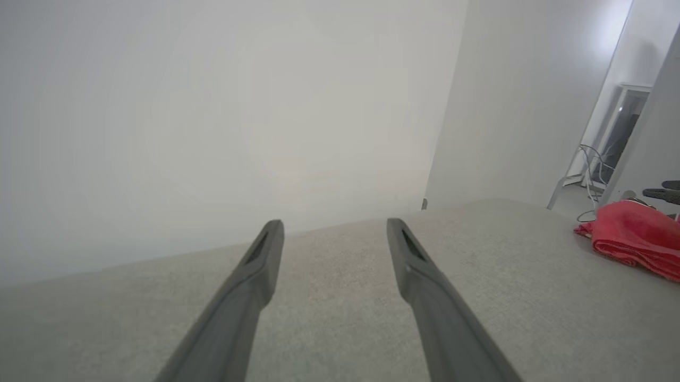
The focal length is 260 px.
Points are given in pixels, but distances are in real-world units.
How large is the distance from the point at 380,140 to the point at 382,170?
0.226 ft

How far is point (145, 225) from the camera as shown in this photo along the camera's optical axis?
378 millimetres

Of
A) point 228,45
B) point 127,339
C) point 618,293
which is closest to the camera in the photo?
point 127,339

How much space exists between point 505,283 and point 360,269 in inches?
5.94

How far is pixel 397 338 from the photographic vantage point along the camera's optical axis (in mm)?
201

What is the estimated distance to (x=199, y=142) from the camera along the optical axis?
1.248ft

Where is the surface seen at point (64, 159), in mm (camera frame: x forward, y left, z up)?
(308, 346, 28)

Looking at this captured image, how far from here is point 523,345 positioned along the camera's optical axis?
19.9 cm

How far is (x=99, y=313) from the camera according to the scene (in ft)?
0.712

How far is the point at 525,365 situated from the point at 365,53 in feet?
1.539

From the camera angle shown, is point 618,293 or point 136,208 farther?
point 136,208

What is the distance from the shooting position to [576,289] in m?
0.263

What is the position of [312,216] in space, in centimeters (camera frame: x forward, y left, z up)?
(52.1, 5.6, -6.8)

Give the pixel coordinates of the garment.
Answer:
[631,235]

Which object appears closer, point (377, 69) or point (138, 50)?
point (138, 50)

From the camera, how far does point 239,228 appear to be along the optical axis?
453 mm

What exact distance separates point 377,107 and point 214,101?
11.67 inches

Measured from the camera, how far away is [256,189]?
0.448 meters
